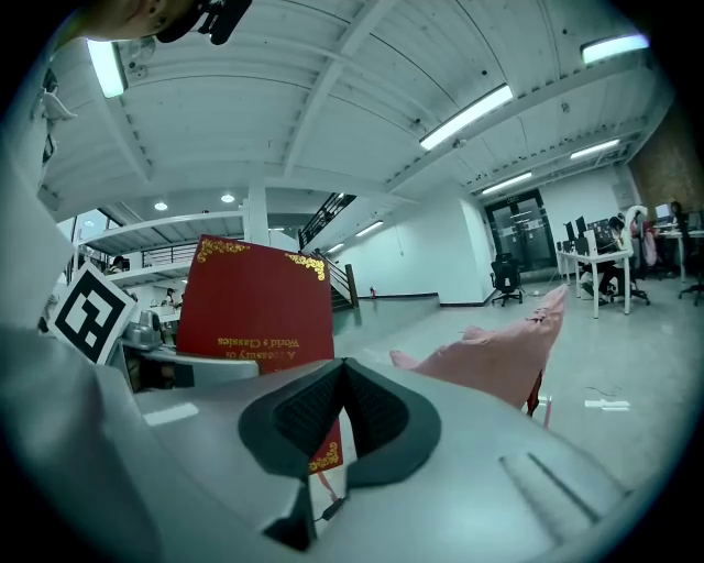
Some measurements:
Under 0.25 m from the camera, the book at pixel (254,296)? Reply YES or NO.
YES.
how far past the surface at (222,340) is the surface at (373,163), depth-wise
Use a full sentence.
The offset in depth of the surface at (373,163) relative to the surface at (222,340) is 2.35 m.
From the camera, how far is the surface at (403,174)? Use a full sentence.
The distance from the camera to the surface at (403,174) is 2.79 m.
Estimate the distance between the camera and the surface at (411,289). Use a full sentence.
The range from the camera to the surface at (411,289) is 4.48 m.
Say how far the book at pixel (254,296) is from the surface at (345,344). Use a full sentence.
The real-world distance between the book at pixel (254,296) and the surface at (345,344) is approximately 2.43 m.
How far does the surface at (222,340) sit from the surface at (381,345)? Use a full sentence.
Taking depth into account, the surface at (381,345) and the surface at (222,340) are 2.55 m apart.
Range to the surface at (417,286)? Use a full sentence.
From where the picture was taken, the surface at (417,286) is about 4.33 m away.
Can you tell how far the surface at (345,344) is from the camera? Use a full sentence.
Measured from the camera, the surface at (345,344) is 2.39 m away.
